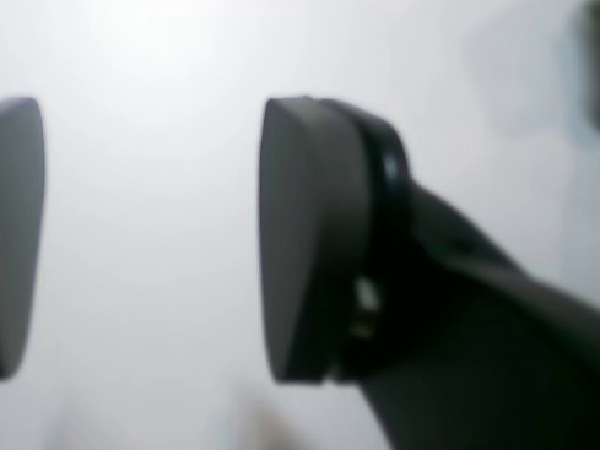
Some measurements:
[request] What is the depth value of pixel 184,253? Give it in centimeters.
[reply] 19.8 cm.
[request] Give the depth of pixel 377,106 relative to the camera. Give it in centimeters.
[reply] 21.3 cm.
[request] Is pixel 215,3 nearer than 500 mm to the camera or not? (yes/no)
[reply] Yes.
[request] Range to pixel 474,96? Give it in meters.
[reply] 0.217 m.
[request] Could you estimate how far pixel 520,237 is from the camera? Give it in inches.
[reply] 8.2 in.
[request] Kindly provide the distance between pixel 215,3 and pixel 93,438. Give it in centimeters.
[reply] 14.1 cm.
